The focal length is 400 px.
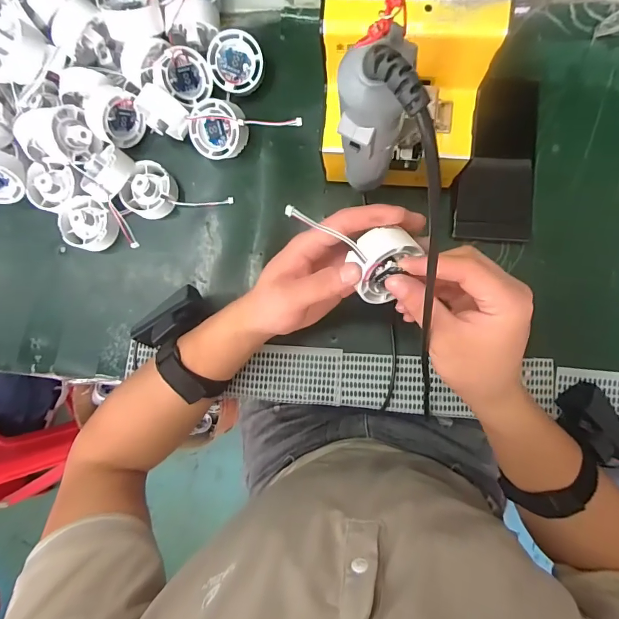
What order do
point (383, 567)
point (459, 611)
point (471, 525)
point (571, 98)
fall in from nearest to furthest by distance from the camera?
point (459, 611) → point (383, 567) → point (471, 525) → point (571, 98)

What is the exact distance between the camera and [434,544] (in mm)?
278

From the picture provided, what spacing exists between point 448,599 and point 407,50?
0.963ft

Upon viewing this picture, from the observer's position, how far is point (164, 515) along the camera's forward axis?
1.152m

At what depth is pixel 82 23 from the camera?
384 millimetres

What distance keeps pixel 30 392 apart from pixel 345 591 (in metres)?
0.912

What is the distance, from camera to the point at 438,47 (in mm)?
276

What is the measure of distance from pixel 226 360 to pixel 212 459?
3.194ft

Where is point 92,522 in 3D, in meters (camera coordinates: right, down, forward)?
(-0.170, 0.167, 0.315)

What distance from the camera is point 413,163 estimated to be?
0.345 m

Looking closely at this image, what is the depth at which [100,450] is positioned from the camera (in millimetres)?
361

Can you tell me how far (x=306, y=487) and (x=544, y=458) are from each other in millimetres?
200

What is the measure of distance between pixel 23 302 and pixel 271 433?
351mm

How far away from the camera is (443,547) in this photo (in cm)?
27.6

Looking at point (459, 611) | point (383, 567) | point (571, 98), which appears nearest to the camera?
point (459, 611)

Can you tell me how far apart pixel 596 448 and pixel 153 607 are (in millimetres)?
345

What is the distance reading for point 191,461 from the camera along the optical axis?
1.180 meters

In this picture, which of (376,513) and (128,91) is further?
(128,91)

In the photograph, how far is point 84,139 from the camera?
0.402 m

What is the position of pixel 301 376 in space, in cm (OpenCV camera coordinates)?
(-0.8, 6.8, 40.5)

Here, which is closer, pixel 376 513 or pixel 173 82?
pixel 376 513

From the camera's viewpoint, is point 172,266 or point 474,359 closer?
point 474,359

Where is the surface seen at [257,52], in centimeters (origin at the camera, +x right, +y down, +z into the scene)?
(-5.1, -25.3, 39.6)
